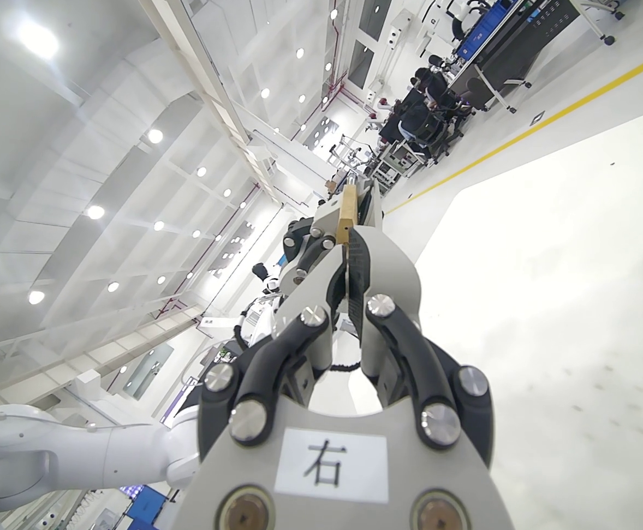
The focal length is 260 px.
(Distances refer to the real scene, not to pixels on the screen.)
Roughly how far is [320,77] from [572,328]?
297.48 inches

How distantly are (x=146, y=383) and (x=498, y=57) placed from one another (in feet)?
28.876

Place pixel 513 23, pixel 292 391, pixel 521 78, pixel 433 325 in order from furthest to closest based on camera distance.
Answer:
pixel 521 78, pixel 513 23, pixel 433 325, pixel 292 391

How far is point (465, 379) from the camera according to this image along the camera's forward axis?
0.068 metres

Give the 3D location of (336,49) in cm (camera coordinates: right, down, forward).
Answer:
(38.3, -552.6, 608.9)

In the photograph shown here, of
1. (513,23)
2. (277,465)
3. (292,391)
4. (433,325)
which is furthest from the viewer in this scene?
(513,23)

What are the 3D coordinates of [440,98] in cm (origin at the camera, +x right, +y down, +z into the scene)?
(183.9, -256.0, 366.6)

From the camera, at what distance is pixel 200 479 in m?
0.055

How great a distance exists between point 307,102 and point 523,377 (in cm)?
792.6

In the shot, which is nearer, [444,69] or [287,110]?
[444,69]

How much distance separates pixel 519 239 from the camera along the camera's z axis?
367 millimetres

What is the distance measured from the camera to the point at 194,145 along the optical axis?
4793 mm

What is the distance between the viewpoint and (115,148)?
11.377ft

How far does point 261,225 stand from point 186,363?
12.908ft

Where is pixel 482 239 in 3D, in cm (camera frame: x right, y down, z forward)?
(29.6, -4.7, 45.7)

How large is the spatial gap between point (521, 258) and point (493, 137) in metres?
3.039

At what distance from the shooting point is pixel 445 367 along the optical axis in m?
0.076

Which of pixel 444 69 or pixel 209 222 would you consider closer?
pixel 444 69

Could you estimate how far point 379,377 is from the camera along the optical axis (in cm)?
9.3

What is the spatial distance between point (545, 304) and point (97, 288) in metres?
6.335

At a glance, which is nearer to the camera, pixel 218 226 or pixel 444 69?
pixel 444 69

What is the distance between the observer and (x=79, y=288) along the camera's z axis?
4463 mm

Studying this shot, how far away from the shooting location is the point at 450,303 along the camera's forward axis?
0.446m
